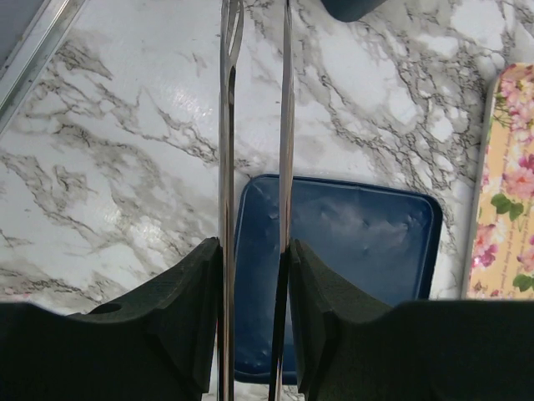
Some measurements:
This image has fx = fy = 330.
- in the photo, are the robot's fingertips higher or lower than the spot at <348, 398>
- higher
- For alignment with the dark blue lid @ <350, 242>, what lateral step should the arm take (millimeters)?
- right by 79 millimeters
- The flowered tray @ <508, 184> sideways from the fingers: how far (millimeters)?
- right by 237 millimeters
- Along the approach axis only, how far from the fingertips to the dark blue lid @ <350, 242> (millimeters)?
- about 82 millimeters
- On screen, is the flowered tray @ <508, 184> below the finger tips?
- no
